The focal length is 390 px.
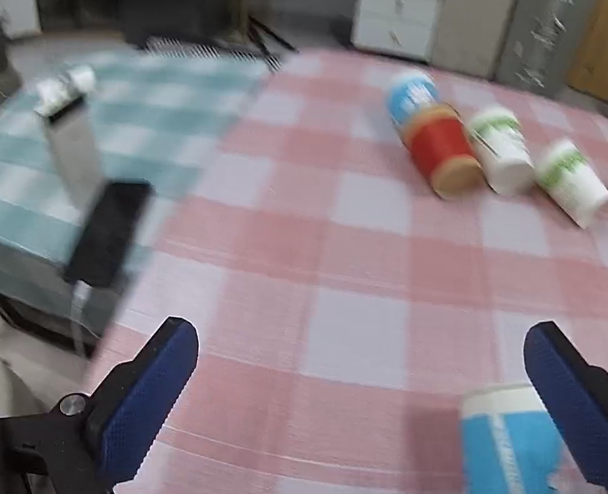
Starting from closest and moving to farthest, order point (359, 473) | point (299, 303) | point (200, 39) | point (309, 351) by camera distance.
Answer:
point (359, 473) → point (309, 351) → point (299, 303) → point (200, 39)

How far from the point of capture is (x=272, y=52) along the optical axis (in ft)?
5.861

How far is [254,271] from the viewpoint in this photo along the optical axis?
33.2 cm

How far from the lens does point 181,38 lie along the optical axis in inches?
68.95

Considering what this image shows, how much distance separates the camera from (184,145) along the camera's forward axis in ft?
1.947

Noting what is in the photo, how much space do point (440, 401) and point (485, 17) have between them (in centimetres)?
170.1

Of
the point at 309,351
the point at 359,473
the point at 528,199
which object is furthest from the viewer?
the point at 528,199

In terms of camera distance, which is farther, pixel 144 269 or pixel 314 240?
pixel 314 240

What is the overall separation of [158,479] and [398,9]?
1.794 metres

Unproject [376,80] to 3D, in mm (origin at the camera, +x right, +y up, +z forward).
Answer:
(113, 268, 586)

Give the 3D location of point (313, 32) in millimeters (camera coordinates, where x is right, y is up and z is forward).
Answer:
(22, 1223, 2013)

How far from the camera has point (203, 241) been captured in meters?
0.350

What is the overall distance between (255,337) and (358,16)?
168.4cm

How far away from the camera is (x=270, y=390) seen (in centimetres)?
26.3

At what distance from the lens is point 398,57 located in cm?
167.6

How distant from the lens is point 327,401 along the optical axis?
10.20 inches

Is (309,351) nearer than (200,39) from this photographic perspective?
Yes

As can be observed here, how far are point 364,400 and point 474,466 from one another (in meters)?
0.092

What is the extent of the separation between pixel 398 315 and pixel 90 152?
45.1 centimetres

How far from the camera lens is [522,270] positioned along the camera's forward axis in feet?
1.112

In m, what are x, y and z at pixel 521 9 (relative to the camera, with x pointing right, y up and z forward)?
(0.912, 1.017, 1.271)

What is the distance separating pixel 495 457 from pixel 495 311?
6.10 inches

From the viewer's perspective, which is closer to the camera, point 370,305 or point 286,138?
point 370,305
